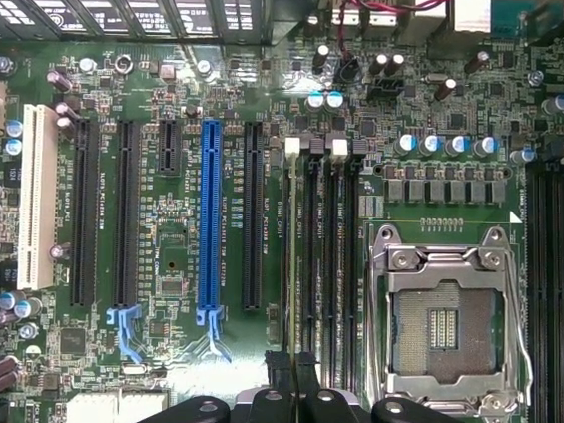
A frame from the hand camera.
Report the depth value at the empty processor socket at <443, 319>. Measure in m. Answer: 0.194
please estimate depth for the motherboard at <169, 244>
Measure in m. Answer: 0.192
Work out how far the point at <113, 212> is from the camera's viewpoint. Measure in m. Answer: 0.191
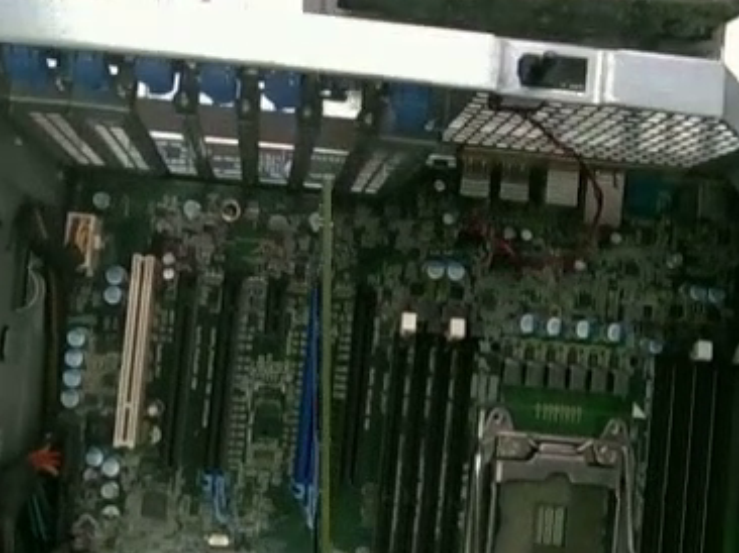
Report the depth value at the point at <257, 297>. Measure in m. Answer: 0.365
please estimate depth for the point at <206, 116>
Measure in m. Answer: 0.262
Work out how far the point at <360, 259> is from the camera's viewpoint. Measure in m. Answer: 0.374
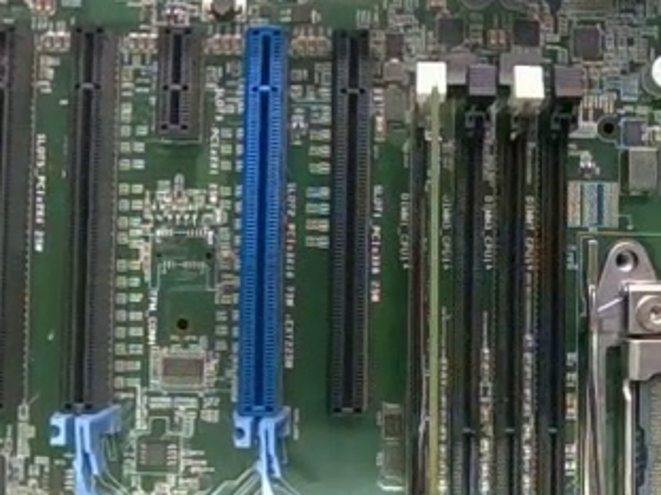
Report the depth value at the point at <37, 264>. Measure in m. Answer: 0.206
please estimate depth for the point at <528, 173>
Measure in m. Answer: 0.198
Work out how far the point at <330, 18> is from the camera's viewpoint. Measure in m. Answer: 0.204
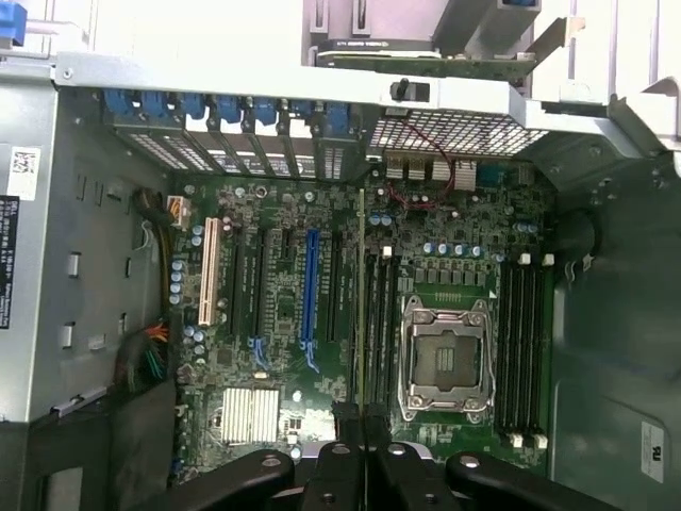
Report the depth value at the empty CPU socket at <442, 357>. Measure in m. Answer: 0.347
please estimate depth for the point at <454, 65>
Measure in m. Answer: 0.301
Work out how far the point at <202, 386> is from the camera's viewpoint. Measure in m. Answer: 0.342
